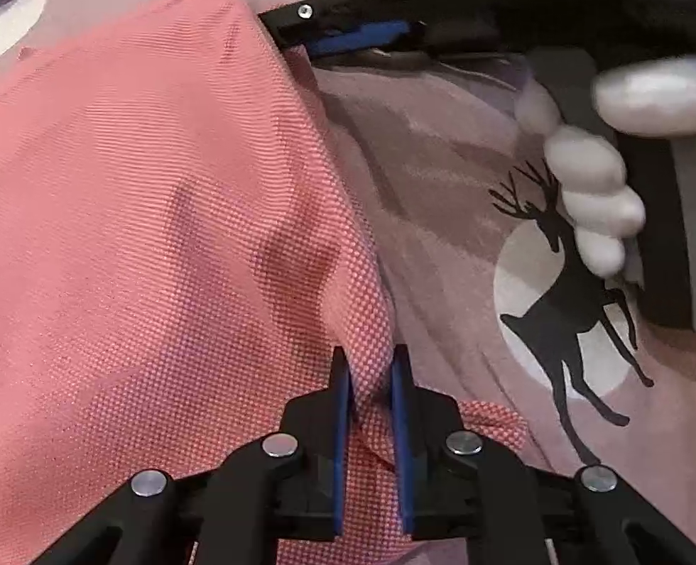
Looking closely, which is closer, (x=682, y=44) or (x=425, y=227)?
(x=682, y=44)

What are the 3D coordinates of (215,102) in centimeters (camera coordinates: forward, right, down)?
(14.8, -5.0, -6.6)

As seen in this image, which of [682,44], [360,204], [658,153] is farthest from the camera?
[360,204]

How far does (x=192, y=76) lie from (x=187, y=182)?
5.7cm

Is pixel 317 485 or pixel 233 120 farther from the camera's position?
pixel 233 120

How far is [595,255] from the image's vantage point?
0.126m

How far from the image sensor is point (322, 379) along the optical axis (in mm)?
118

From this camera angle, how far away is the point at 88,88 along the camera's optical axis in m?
0.153

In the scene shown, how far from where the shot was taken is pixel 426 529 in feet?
0.224

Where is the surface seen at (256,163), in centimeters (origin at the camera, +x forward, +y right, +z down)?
(13.4, -3.0, -3.8)

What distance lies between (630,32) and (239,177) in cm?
11.9

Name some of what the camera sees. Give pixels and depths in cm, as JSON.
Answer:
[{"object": "spotted bedspread", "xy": [437, 157], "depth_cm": 15.7}]

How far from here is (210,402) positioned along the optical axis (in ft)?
0.368

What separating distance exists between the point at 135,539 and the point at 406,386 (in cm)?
6.9

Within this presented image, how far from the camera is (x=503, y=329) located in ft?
0.445

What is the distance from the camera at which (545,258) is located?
0.146 meters

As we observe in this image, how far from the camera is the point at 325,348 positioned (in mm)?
121

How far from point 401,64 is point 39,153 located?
6.33 inches
